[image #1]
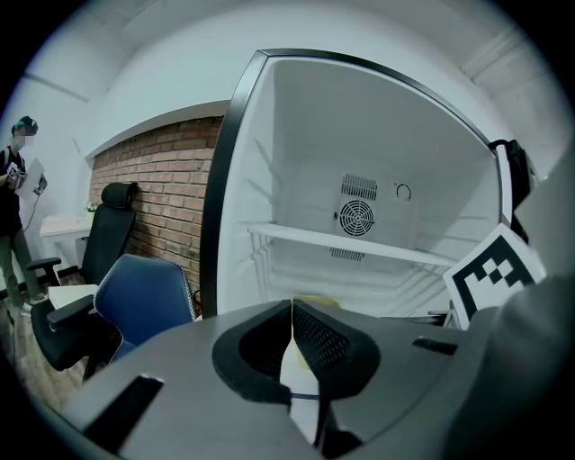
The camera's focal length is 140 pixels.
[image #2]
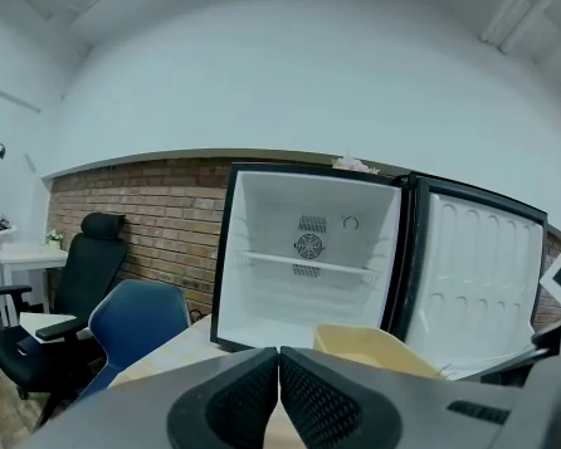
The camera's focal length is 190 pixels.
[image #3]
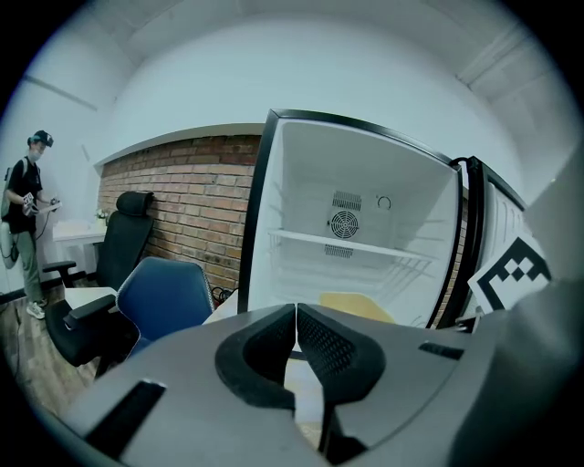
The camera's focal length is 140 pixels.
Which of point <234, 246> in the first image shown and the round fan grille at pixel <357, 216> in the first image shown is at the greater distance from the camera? The round fan grille at pixel <357, 216> in the first image shown
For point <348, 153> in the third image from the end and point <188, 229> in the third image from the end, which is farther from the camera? Point <188, 229> in the third image from the end
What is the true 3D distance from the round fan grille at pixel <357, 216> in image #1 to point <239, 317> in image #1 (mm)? 303 mm
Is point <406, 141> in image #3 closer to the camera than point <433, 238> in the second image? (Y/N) Y
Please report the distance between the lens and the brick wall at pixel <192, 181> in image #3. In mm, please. 654 mm
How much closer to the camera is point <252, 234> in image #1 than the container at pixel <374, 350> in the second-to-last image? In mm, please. 28 mm
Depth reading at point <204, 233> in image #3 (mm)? 676 mm
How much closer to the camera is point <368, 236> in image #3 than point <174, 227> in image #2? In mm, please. 551 mm
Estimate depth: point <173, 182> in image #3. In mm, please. 662 mm
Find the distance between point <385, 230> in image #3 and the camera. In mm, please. 402 mm
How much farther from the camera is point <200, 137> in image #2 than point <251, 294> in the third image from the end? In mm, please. 648 mm
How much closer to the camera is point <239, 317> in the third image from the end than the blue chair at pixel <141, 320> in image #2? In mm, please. 537 mm
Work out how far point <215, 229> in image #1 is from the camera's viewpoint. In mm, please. 109 mm
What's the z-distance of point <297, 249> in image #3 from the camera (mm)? 430 mm
